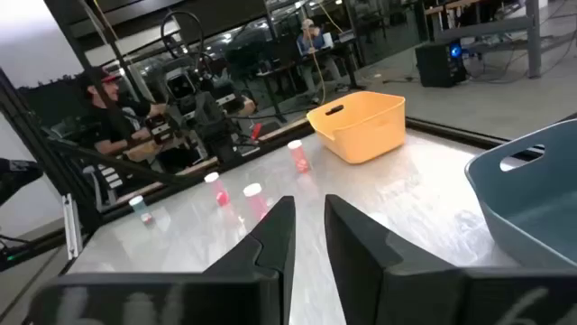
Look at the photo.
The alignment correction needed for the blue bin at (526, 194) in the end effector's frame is 230 millimetres right and 79 millimetres down.
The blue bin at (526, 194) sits 294 millimetres from the gripper's fingertips.
